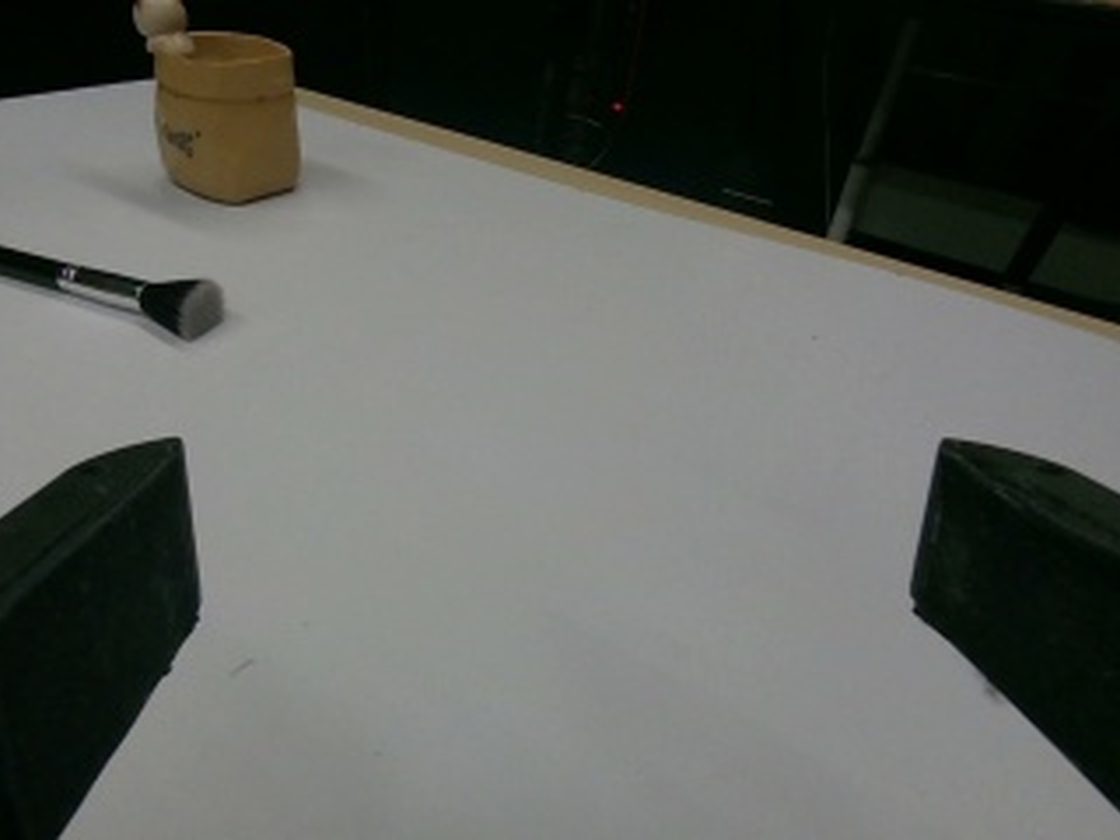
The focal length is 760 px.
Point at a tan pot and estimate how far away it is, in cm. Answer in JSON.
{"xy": [225, 85], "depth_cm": 39.7}
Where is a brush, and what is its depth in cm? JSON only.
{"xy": [176, 306], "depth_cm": 30.3}
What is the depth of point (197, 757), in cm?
16.6
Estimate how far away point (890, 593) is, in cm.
22.1
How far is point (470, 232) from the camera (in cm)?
42.4
